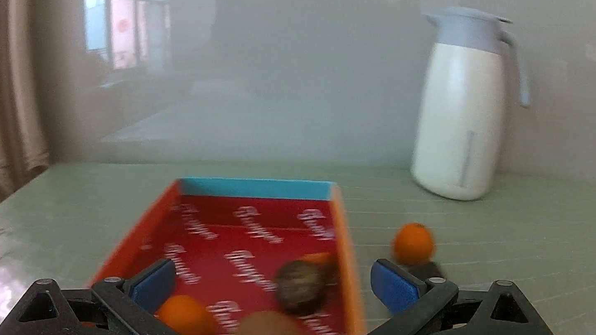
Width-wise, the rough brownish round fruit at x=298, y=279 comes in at 3.7 cm.
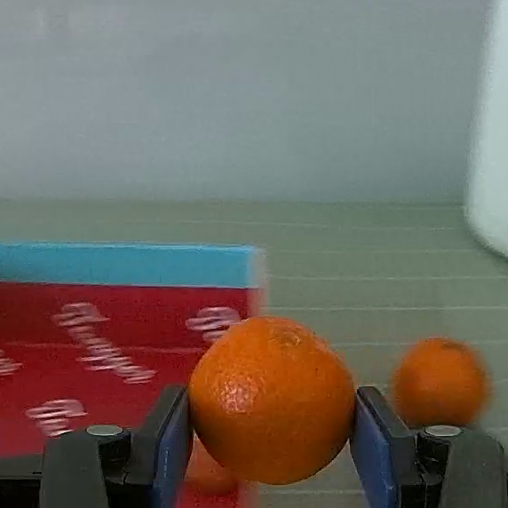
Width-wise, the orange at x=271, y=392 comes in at 3.4 cm.
